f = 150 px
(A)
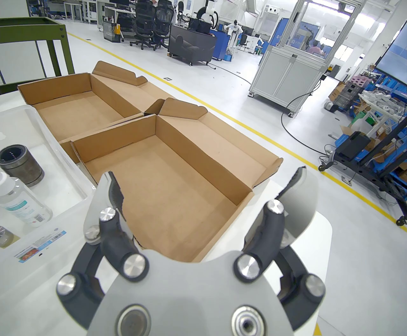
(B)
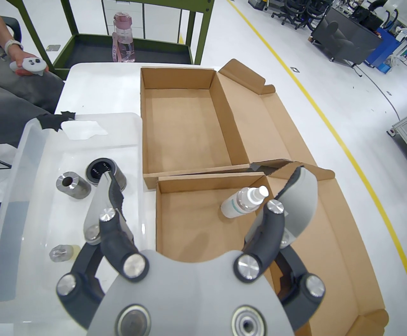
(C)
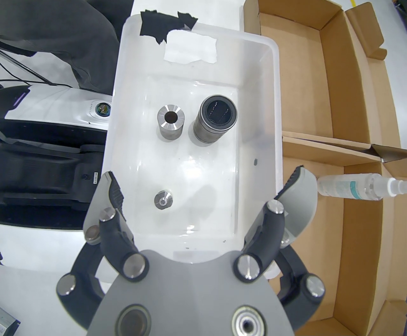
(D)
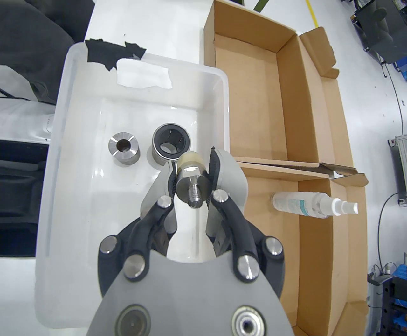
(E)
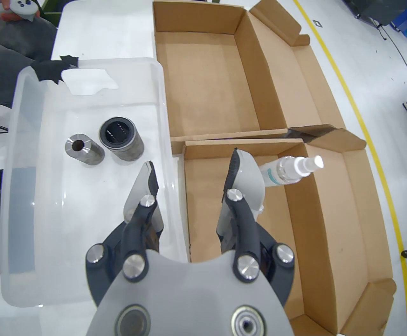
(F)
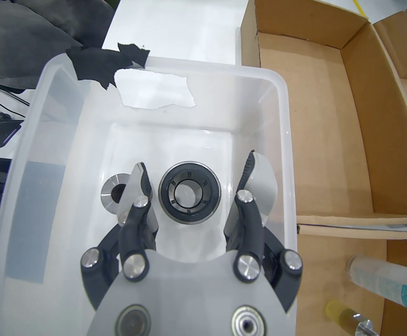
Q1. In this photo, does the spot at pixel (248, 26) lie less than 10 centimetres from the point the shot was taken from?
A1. Nope.

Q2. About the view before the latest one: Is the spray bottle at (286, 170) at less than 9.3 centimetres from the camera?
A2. Nope.

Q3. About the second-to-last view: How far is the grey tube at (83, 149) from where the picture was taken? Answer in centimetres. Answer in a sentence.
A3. The picture puts the grey tube at (83, 149) at a depth of 22 centimetres.

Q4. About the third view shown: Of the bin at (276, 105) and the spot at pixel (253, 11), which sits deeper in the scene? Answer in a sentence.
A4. Of the bin at (276, 105) and the spot at pixel (253, 11), the one with the larger depth is the spot at pixel (253, 11).

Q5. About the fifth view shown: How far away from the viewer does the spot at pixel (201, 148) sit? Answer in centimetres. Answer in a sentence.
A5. The distance from the camera to the spot at pixel (201, 148) comes out to 24 centimetres.

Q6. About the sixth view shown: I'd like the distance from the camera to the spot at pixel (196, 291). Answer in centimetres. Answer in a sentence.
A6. The spot at pixel (196, 291) sits 5 centimetres from the camera.

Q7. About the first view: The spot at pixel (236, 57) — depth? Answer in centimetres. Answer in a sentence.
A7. The spot at pixel (236, 57) sits 469 centimetres from the camera.

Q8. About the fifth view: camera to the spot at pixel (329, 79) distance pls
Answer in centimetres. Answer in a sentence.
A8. In camera coordinates, the spot at pixel (329, 79) has a depth of 135 centimetres.

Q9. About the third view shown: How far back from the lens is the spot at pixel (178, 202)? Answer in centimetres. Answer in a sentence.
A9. The depth of the spot at pixel (178, 202) is 25 centimetres.

